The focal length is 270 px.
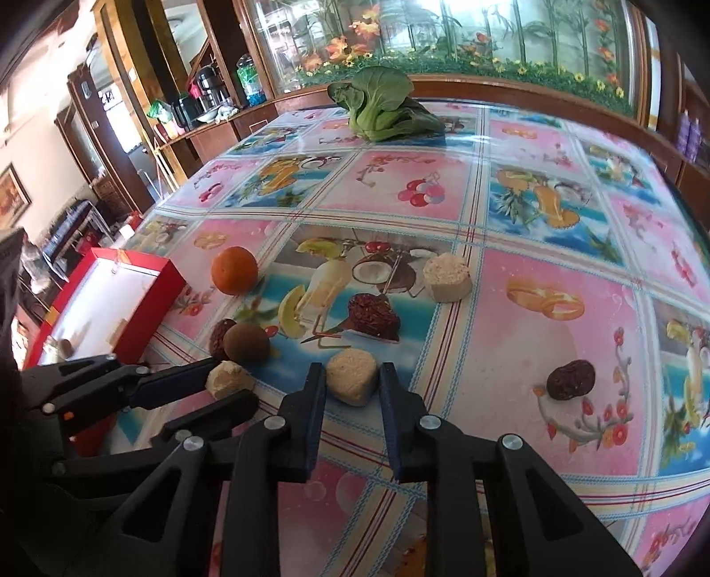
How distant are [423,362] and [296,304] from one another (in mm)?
84

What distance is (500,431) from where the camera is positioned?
9.8cm

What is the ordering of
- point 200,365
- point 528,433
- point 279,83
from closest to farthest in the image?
point 528,433 → point 200,365 → point 279,83

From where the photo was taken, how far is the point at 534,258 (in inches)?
5.87

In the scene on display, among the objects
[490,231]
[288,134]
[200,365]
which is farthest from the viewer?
[288,134]

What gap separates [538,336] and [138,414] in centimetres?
25.8

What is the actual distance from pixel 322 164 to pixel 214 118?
53.01 inches

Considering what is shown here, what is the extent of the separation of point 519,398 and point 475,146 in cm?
28.3

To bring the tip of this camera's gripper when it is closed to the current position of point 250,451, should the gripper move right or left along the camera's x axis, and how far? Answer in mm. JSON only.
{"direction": "left", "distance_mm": 29}

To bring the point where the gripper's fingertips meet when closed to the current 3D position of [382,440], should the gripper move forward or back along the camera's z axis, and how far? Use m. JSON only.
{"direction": "back", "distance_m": 0.020}

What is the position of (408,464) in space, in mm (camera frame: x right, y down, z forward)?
(16, 46, 65)

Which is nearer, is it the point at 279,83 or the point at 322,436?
the point at 322,436

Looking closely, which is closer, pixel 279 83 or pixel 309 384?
pixel 309 384

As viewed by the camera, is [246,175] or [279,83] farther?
[279,83]

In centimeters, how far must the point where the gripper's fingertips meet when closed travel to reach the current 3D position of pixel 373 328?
2.5

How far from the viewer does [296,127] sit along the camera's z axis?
435 millimetres

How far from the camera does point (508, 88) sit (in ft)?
2.23

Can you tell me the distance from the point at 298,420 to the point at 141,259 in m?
0.25

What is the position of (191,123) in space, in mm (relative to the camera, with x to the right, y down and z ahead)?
(-940, -1038, 1147)

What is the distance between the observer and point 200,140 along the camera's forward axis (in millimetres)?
1216

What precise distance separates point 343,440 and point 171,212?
0.38 metres

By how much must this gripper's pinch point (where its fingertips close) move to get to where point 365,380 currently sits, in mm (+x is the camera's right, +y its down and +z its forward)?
(5, -2, -15)

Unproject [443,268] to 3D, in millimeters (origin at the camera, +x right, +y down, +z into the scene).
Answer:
(48, -16, 138)

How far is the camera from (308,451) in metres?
0.07

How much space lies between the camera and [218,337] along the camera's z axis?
14.6cm

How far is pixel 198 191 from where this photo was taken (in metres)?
0.34

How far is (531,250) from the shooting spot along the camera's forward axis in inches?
6.04
